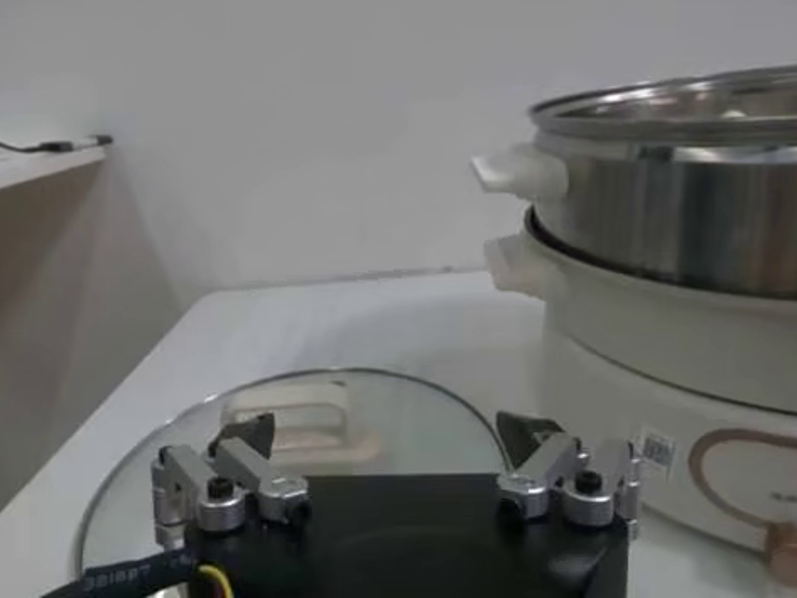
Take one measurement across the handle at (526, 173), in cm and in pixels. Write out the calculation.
Physical span ≈ 5.1 cm
Edges: (475, 173), (566, 173)
Apparent span = 566 − 475 = 91 px
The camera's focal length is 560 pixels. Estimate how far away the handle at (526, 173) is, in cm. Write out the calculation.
Distance = focal length × physical span ÷ apparent span = 560 × 5.1 ÷ 91 = 31.4 cm
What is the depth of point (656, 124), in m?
0.240
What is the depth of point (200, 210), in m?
0.715
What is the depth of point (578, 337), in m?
0.327
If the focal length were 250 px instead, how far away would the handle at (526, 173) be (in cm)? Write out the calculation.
Distance = focal length × physical span ÷ apparent span = 250 × 5.1 ÷ 91 = 14.0 cm
